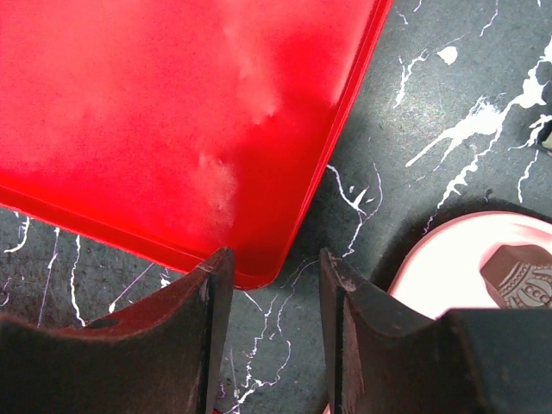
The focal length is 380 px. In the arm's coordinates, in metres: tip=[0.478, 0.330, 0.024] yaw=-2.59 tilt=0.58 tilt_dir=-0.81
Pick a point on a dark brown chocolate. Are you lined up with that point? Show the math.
Dark brown chocolate: at (528, 279)
Where the gripper would land: (275, 252)
Gap right in the picture ~ 0.091 m
Gap up in the picture ~ -0.001 m
Picture right, in the arm's axes = (cos(yaw), sin(yaw)) = (cos(-2.59), sin(-2.59)) = (-0.852, -0.524)
Picture up, in the arm's axes = (-sin(yaw), cos(yaw)) = (0.524, -0.852)
Move = gap right * picture right + gap up * picture up = 0.091 * (-0.852, -0.524) + (-0.001) * (0.524, -0.852) = (-0.078, -0.047) m
Target = tip + move = (0.478, 0.330) + (-0.078, -0.047) = (0.400, 0.283) m
Distance to move = sqrt((-0.078)**2 + (-0.047)**2) = 0.091 m
Lined up (within 0.02 m)? 0.091 >= 0.02, so no
